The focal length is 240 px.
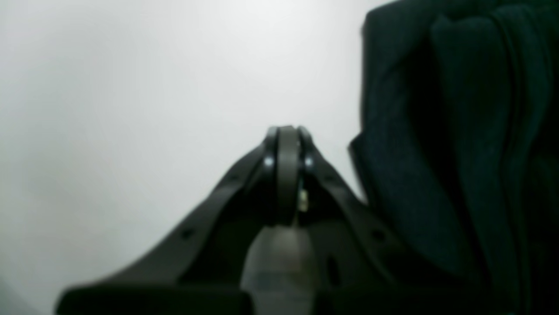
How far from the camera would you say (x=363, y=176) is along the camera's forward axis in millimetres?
135

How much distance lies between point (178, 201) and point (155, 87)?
62 millimetres

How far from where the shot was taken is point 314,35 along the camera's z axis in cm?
11.1

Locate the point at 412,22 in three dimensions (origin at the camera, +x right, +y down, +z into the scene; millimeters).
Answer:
(62, -66, 114)

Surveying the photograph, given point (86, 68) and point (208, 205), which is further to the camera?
point (86, 68)

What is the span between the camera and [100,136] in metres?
0.124

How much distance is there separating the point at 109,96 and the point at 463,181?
190mm

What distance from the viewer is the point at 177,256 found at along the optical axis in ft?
0.183

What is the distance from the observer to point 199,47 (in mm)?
113

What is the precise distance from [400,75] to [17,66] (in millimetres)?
195

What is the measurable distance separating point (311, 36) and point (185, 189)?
0.104 meters

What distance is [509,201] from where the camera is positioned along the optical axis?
5.16 inches

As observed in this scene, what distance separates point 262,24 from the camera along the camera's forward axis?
110mm

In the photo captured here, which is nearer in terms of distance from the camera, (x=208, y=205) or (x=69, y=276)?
(x=208, y=205)

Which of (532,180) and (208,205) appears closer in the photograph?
(208,205)

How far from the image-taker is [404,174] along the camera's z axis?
13.2cm

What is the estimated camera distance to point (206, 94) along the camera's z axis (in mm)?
119

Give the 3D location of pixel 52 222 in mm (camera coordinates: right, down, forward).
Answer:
(-137, 37, 138)

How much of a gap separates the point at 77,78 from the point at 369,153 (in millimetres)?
155

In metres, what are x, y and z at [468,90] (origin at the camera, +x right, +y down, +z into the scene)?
(0.092, -0.035, 0.117)

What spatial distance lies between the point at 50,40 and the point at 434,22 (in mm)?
186
